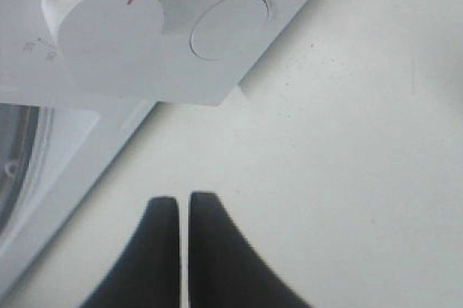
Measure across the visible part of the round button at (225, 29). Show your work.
Physical size ≈ 3.5 cm
Edge pixels: (191, 49), (266, 5)
Apparent size = sqrt((266 - 191)^2 + (49 - 5)^2) = 87 px
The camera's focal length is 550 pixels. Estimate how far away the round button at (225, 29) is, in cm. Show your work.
Distance = focal length * physical size / apparent size = 550 * 3.5 / 87 = 22.1 cm
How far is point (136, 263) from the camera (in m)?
0.089
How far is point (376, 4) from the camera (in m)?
0.226
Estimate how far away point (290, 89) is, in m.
0.255
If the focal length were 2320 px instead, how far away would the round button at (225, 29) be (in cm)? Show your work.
Distance = focal length * physical size / apparent size = 2320 * 3.5 / 87 = 93.3 cm
